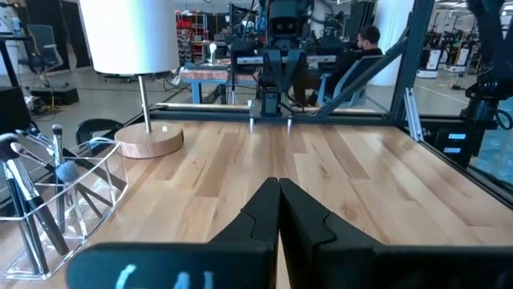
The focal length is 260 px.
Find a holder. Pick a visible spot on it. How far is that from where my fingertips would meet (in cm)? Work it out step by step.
Where the fingertips would meet: pixel (282, 192), depth: about 11.0 cm
Holder: pixel (36, 251), depth: about 26.5 cm
Ahead = object depth - fingertip depth = 26.5 - 11.0 = 15.5 cm
Right of the fingertips: about -23.9 cm
Down from the fingertips: about 8.9 cm
Total distance = sqrt(ahead^2 + right^2 + down^2) = sqrt(15.5^2 + (-23.9)^2 + 8.9^2) = 29.8 cm
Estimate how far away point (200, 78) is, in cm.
176.1
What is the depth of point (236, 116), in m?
0.758
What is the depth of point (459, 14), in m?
4.316
